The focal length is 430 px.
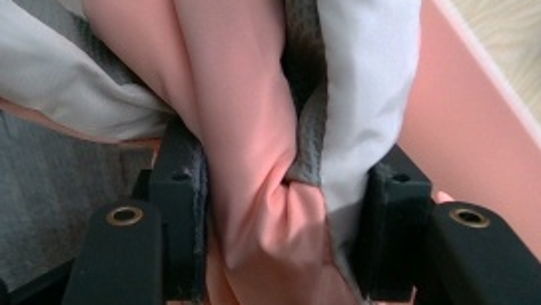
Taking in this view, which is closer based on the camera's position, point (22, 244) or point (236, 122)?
point (236, 122)

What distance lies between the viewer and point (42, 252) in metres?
0.188

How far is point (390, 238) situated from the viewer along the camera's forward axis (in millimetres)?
80

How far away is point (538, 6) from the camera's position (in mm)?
472

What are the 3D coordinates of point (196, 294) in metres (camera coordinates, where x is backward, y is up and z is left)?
(-0.081, -0.026, 0.014)

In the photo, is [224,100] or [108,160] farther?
[108,160]

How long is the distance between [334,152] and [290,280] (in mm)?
25

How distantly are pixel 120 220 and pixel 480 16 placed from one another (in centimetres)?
43.0

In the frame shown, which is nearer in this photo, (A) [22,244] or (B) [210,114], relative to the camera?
(B) [210,114]

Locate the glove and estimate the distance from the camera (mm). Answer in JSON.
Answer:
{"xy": [228, 60], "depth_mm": 79}

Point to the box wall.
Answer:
(498,170)

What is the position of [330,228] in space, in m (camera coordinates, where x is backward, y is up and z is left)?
(-0.083, -0.014, -0.011)

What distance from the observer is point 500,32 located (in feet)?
1.377

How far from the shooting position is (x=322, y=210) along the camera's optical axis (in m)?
0.081

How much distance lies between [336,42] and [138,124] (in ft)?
0.158

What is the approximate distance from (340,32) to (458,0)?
0.388 m

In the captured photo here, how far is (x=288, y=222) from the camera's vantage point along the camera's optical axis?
0.080 meters

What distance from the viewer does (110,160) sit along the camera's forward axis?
0.213 m

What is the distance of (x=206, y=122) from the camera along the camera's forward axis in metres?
0.082
